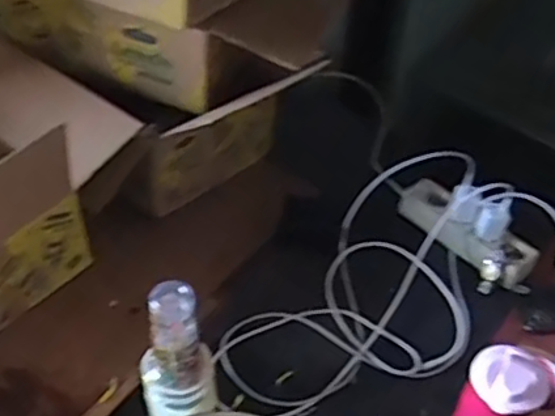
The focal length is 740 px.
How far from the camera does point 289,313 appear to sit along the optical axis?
0.938 m

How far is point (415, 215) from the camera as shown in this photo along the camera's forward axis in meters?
1.069

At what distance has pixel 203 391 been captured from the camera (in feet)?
2.524

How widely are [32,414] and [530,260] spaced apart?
0.650 meters

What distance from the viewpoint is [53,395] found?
2.736 ft

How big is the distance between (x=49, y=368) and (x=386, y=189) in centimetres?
52.9

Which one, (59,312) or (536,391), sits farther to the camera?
(59,312)

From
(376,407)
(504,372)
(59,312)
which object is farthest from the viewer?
(59,312)

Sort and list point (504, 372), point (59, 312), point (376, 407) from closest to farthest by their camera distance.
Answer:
point (504, 372)
point (376, 407)
point (59, 312)

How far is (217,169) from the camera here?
1.005 m

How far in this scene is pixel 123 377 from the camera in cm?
83.7

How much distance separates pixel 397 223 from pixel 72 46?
51.4cm

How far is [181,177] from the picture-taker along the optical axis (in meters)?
0.983

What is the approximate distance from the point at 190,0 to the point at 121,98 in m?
0.263

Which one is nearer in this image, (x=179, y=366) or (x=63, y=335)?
(x=179, y=366)

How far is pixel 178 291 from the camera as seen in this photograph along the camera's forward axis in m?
0.697

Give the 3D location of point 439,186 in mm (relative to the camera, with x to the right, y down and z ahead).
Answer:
(226, -28, 1040)

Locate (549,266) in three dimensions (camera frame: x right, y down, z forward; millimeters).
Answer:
(361, 79, 976)

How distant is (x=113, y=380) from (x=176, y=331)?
18.8 centimetres

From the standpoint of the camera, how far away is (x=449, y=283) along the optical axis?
3.114 feet

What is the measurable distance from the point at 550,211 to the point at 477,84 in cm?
40.3

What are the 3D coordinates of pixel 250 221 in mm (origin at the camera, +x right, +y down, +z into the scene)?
(-38, 21, 1048)

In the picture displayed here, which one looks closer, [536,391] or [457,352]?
[536,391]
